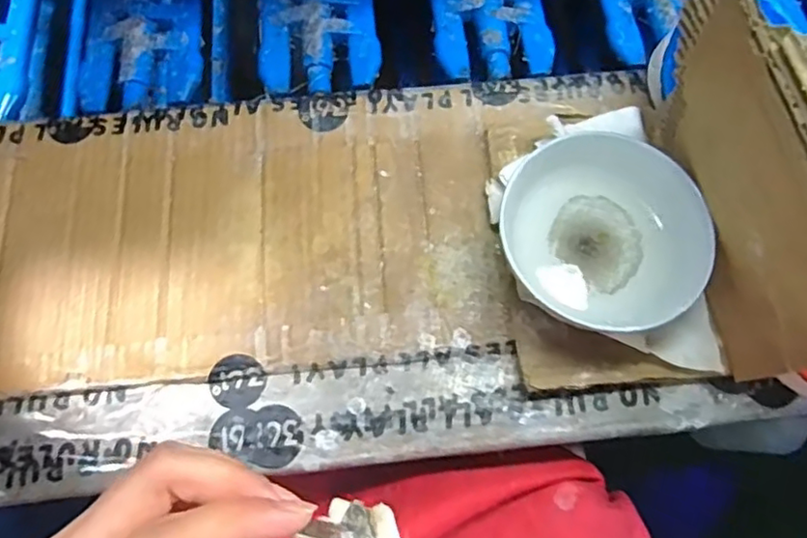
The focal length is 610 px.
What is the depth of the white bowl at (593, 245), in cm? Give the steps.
Edges: (498, 233), (716, 234)
Real span ~ 12.6 cm
Apparent span = sqrt((716 - 498)**2 + (234 - 233)**2) = 218 px
Depth = focal length * real span / apparent span = 610 * 12.6 / 218 = 35.3 cm
